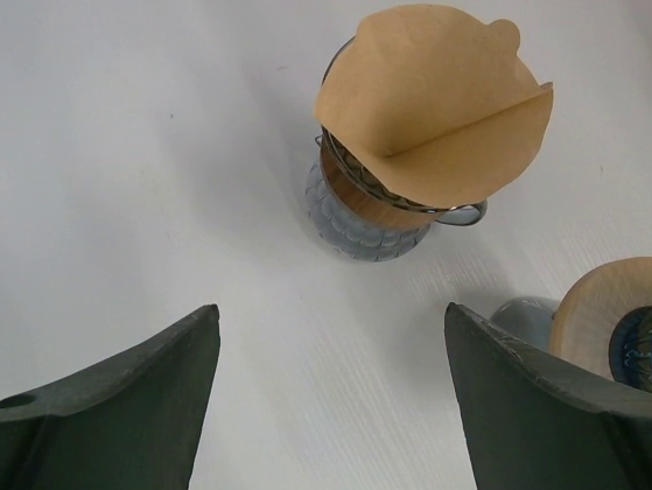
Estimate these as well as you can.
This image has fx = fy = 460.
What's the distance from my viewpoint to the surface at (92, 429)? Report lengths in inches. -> 2.9 inches
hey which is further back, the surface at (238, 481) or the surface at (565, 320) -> the surface at (238, 481)
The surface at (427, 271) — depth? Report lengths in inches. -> 15.5 inches
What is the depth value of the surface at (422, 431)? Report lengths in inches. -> 14.5 inches
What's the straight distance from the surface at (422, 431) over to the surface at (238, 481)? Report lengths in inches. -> 6.0 inches
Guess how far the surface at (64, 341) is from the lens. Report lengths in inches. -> 14.0 inches
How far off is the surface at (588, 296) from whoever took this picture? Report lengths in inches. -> 10.1 inches
